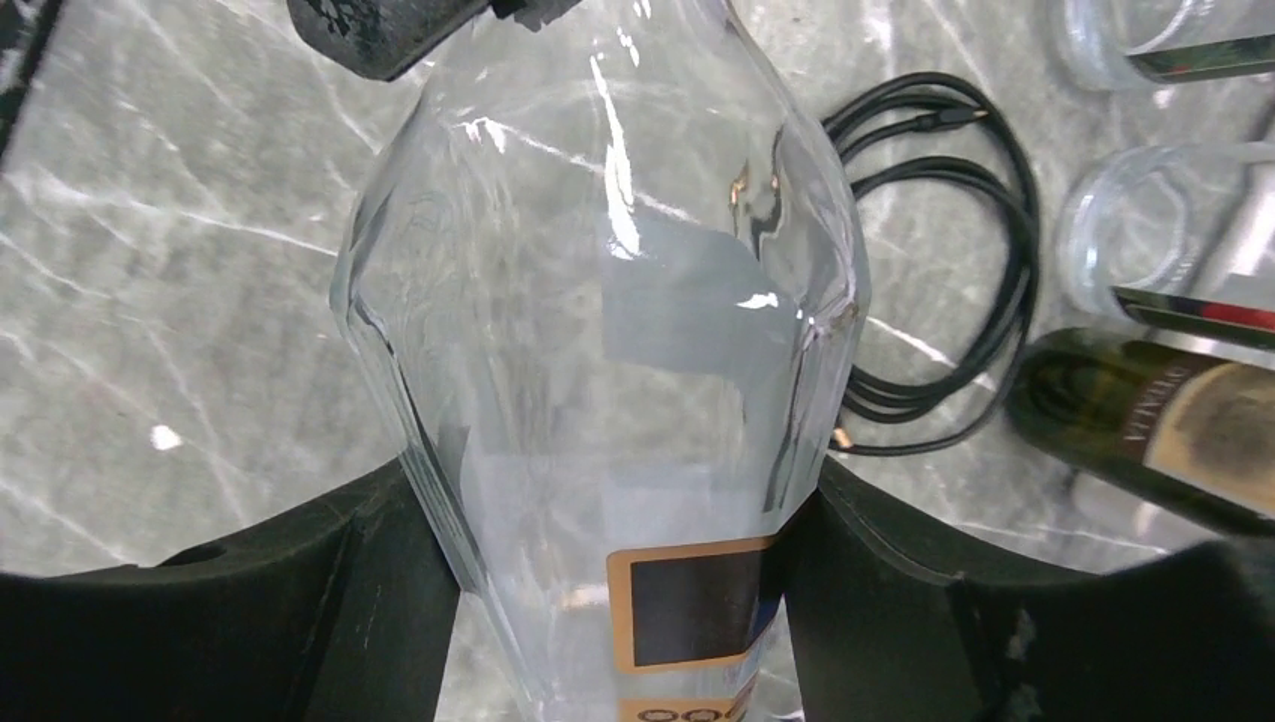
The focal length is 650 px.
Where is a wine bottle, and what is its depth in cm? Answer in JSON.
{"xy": [1149, 412], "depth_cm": 29.0}
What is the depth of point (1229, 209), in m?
0.364
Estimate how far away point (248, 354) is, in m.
0.248
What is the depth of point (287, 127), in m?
0.232
